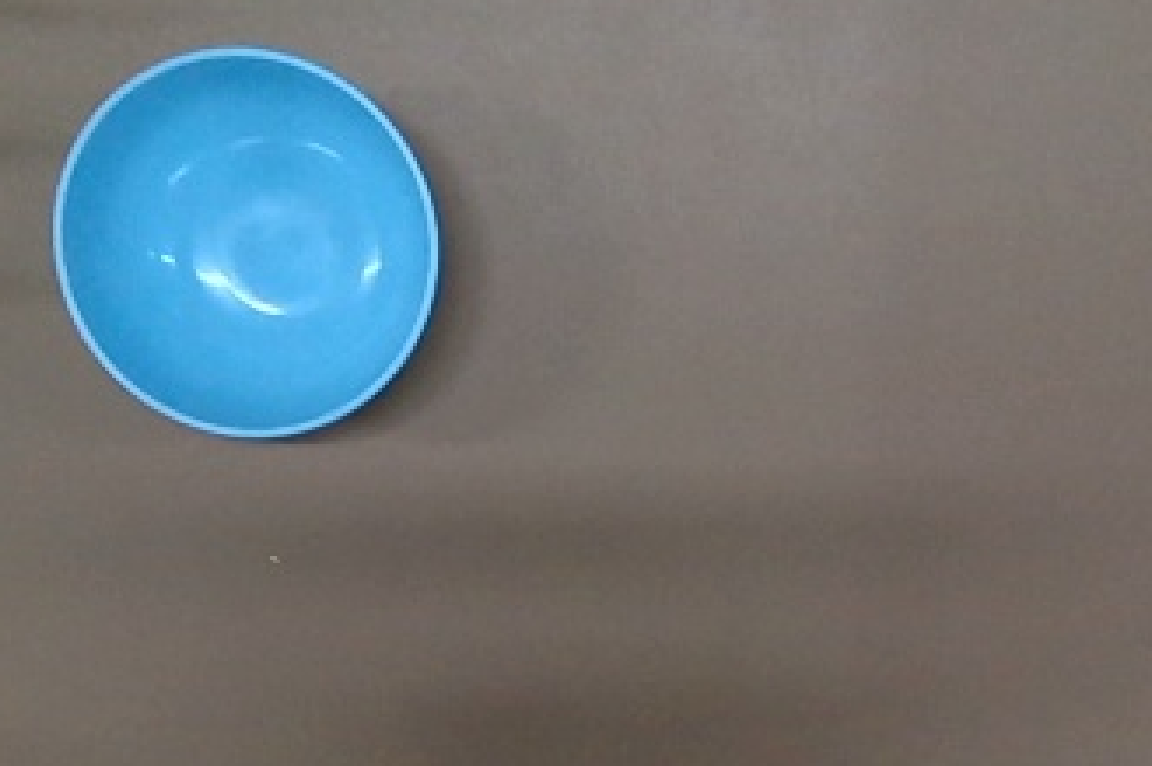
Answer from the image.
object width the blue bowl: 132 mm
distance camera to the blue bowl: 508 mm
